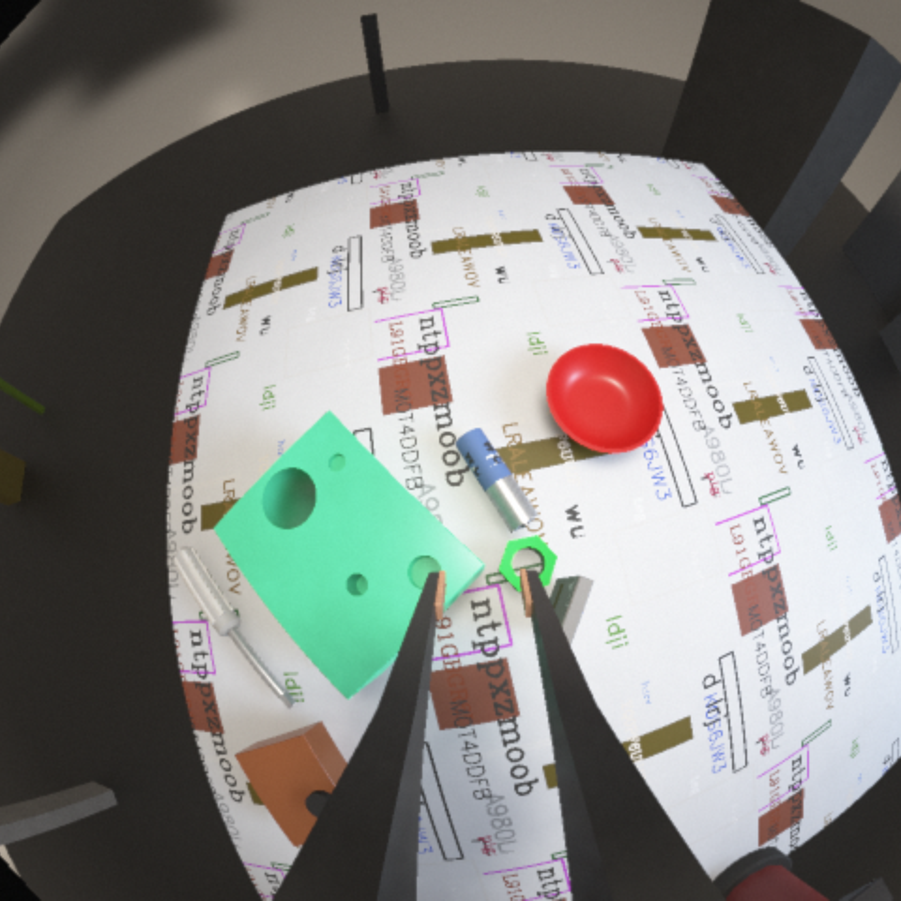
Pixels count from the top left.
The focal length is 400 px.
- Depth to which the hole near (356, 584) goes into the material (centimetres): 1.8 centimeters
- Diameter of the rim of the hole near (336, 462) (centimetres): 1.0 centimeters
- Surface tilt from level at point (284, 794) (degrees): 0°
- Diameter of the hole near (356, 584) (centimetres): 1.2 centimeters
